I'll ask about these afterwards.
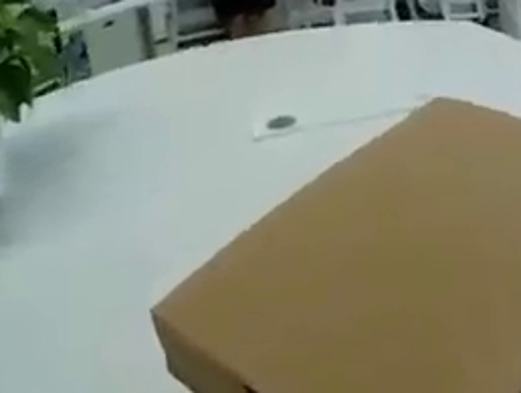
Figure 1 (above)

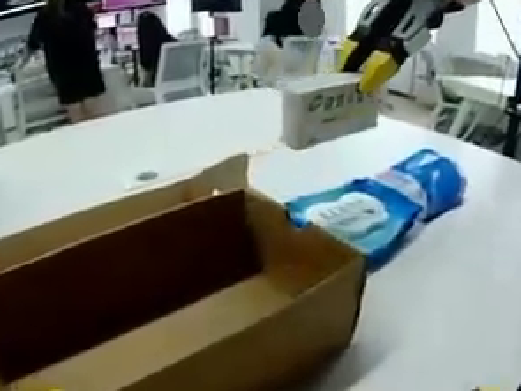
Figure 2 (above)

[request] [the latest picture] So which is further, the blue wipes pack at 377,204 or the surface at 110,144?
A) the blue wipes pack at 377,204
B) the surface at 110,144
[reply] B
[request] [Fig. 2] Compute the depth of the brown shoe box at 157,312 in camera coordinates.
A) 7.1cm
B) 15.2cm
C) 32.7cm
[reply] C
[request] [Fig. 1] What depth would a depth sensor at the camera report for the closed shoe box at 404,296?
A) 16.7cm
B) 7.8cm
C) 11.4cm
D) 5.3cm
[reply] A
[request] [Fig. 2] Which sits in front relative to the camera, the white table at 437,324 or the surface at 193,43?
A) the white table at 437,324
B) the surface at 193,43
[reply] A
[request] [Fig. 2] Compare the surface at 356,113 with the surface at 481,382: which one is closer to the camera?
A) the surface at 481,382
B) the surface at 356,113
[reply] A
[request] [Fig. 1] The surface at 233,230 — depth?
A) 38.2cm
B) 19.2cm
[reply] A
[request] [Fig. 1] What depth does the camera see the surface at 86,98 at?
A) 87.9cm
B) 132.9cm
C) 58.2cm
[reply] A
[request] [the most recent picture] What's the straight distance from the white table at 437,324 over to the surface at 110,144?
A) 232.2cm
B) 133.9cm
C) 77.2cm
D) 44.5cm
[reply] C
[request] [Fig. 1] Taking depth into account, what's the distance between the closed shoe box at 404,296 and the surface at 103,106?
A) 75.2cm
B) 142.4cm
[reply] A
